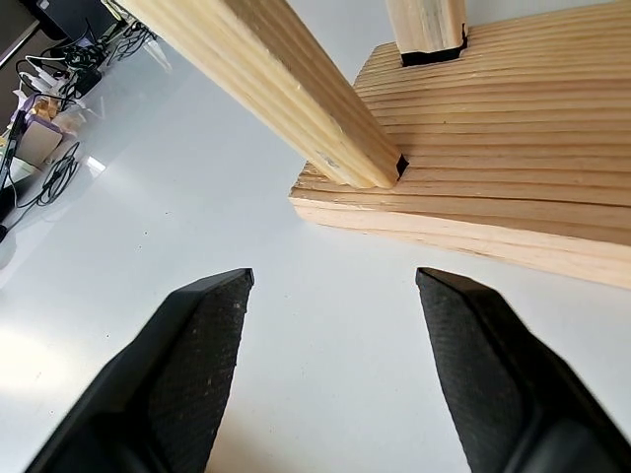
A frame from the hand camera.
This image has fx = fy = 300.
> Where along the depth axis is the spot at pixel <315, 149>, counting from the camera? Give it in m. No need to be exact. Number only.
0.13
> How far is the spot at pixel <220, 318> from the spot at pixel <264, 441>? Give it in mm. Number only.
96
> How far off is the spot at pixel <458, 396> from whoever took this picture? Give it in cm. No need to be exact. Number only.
7
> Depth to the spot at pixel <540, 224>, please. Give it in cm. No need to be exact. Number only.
11
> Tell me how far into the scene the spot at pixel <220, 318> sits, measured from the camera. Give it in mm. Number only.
77
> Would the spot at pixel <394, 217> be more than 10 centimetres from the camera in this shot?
yes
